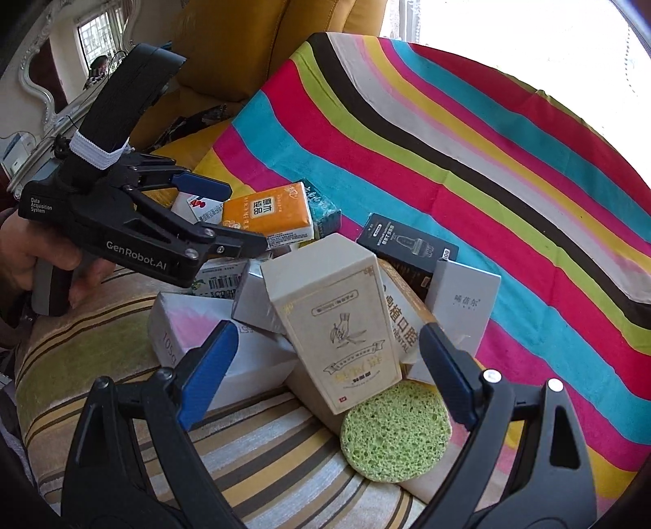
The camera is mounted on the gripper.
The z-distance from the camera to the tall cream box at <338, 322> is 11.3 cm.
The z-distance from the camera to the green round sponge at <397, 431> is 13.4 cm.
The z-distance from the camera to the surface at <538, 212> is 27.2 cm.
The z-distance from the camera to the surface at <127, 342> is 12.4 cm.
